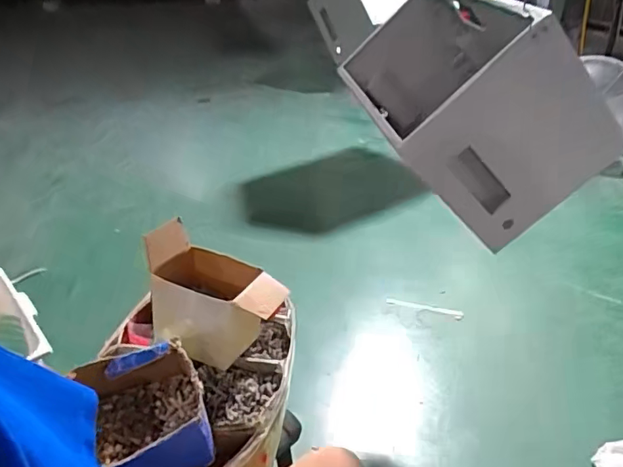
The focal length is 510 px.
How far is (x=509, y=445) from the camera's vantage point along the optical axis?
3.972 ft

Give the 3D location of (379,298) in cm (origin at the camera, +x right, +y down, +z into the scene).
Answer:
(22.3, 21.5, 165.9)

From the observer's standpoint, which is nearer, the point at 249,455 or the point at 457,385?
the point at 249,455

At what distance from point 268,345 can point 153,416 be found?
23.7 cm

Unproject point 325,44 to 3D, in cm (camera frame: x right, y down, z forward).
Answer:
(6.6, -88.6, 237.4)

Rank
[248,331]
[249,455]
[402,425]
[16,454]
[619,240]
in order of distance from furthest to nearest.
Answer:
[619,240] > [402,425] > [248,331] > [249,455] > [16,454]

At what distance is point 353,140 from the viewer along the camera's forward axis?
8.627 ft

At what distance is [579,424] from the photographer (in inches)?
48.55

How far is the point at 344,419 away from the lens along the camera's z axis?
4.532 feet

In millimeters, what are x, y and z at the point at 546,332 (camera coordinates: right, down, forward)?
(692, 293, 1470)

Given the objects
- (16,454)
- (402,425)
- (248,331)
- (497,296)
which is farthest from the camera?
(497,296)

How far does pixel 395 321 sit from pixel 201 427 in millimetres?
1106

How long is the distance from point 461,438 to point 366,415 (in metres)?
0.254

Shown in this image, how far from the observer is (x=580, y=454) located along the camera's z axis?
3.847 ft

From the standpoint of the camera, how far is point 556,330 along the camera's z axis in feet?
4.814

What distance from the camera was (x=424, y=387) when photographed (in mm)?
1382

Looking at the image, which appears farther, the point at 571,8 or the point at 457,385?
the point at 571,8

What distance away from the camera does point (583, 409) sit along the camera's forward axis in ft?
4.154

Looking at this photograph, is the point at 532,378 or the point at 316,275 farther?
the point at 316,275

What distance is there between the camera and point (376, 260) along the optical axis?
1748 millimetres

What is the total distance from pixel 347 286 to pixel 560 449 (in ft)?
2.569

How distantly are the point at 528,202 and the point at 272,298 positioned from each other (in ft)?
1.527

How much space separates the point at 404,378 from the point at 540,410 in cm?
34.8
